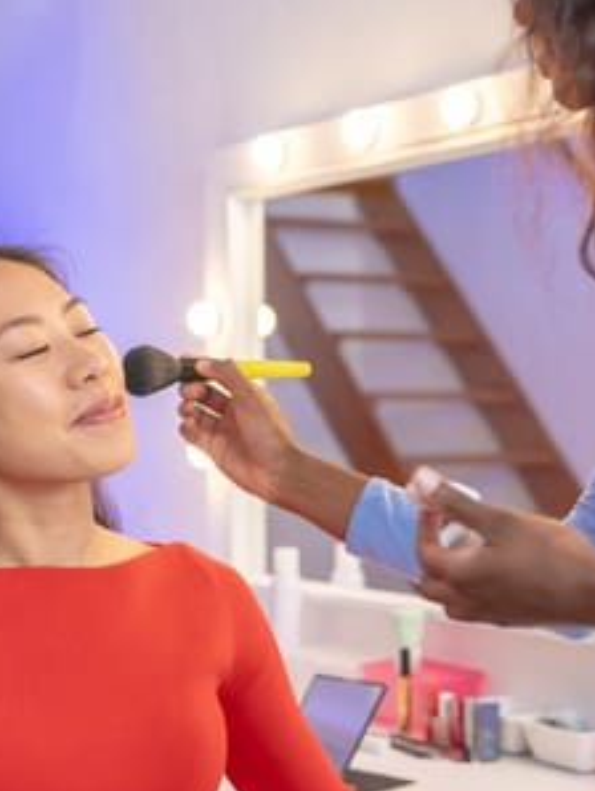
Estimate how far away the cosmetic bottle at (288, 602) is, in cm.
220.5
